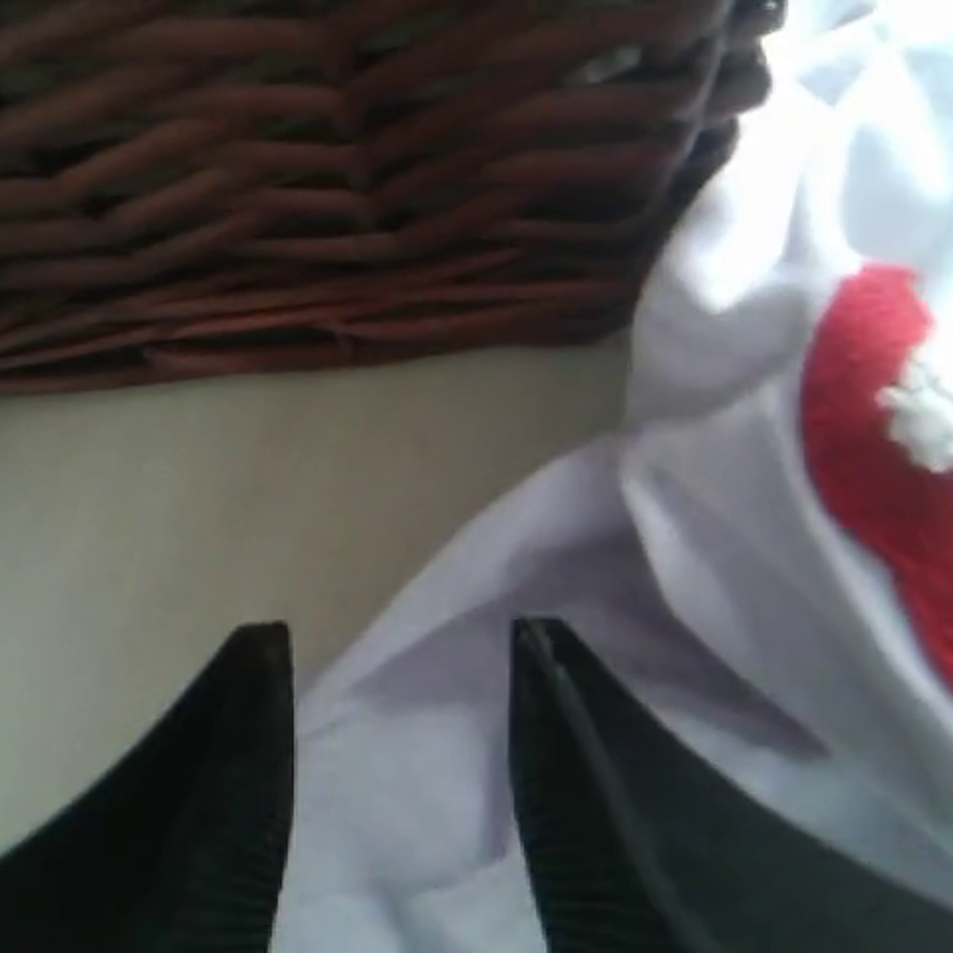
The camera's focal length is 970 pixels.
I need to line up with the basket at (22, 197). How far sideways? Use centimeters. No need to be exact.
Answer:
6 cm to the left.
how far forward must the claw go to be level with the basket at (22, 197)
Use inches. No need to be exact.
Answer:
Roughly 2 in.
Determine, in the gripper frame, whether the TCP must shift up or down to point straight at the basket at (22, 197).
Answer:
Up.
